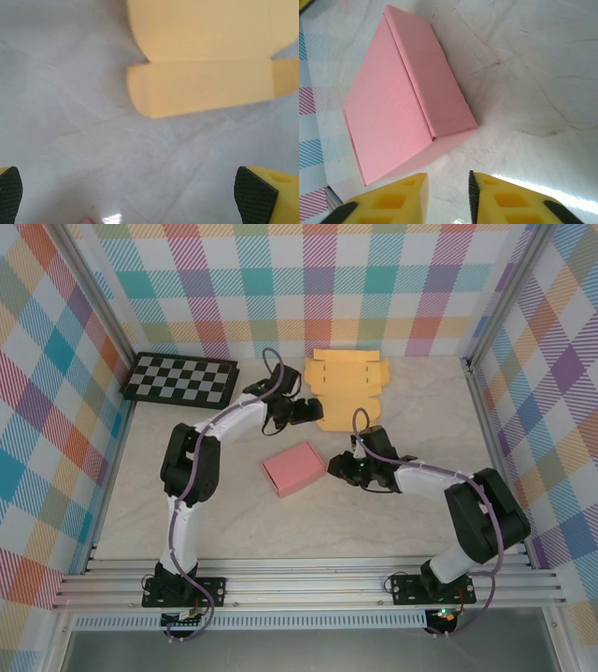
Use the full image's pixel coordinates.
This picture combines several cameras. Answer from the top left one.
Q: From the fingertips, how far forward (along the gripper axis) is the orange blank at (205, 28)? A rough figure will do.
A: 14 centimetres.
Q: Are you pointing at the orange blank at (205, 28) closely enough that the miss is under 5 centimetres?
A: No.
